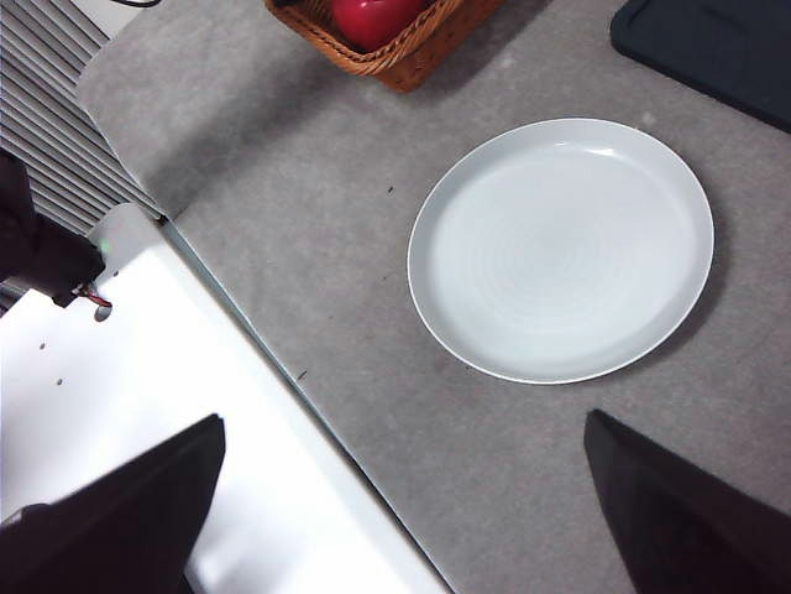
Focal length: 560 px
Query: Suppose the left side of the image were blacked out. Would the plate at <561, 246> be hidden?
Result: no
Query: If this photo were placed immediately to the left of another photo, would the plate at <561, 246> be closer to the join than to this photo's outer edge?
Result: yes
